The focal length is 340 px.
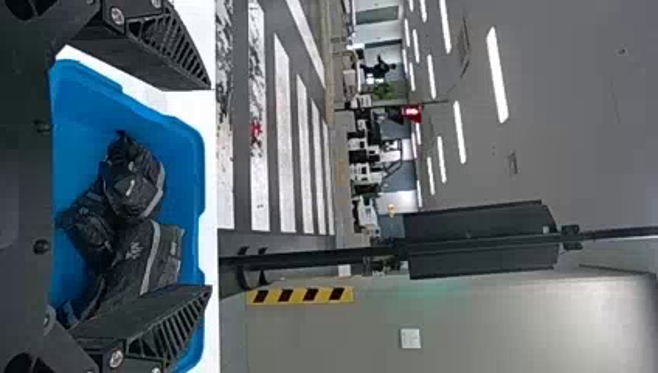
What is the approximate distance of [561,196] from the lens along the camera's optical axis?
3.180m

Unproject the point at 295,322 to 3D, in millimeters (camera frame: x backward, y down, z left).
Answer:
(-2400, 982, 276)

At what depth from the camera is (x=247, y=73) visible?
9.573 ft

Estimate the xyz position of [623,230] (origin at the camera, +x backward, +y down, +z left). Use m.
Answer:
(-1.486, 0.204, -1.284)

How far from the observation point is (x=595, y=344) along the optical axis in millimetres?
2073

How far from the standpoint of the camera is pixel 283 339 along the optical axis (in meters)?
2.394

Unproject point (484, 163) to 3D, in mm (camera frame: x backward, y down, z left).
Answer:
(-5328, -333, -2388)

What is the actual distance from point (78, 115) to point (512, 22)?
15.140 ft

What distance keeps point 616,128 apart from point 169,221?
2982 mm

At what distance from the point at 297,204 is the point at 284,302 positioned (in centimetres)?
185.0

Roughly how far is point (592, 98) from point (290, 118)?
3.009 m

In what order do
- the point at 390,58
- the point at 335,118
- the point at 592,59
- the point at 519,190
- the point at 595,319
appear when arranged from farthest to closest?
the point at 390,58 > the point at 335,118 > the point at 519,190 > the point at 592,59 > the point at 595,319

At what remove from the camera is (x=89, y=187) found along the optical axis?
38.4 cm

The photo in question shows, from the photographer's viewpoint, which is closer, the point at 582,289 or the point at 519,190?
the point at 582,289

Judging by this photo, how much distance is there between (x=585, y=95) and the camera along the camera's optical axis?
269.5 centimetres

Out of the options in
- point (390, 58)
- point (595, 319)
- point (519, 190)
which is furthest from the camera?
point (390, 58)

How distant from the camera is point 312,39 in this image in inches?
240.25

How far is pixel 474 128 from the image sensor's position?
5747 millimetres

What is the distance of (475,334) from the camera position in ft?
7.204

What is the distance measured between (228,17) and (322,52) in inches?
186.50

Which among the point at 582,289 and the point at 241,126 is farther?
the point at 241,126

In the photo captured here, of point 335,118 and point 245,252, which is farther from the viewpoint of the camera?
point 335,118

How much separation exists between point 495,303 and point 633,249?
39.90 inches
